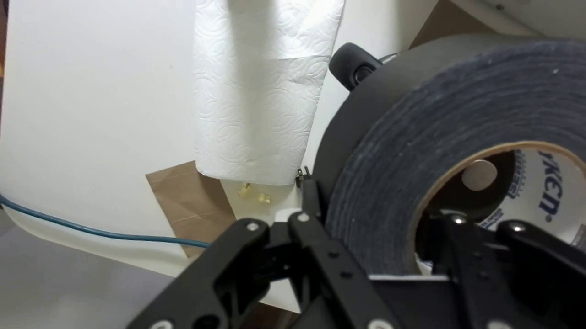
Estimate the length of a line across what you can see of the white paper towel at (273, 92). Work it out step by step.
Real size ≈ 17.1 cm
Edge pixels: (194, 92), (319, 92)
Size in the image = 319 − 194 = 125 px
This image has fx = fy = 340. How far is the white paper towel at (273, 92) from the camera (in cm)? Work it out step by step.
Depth = focal length × real size / size in the image = 340 × 17.1 / 125 = 46.5 cm
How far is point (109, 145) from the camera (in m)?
0.493
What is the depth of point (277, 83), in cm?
45.0
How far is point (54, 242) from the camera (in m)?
0.562
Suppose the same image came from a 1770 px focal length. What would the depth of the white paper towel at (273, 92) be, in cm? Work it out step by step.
Depth = focal length × real size / size in the image = 1770 × 17.1 / 125 = 242.1 cm
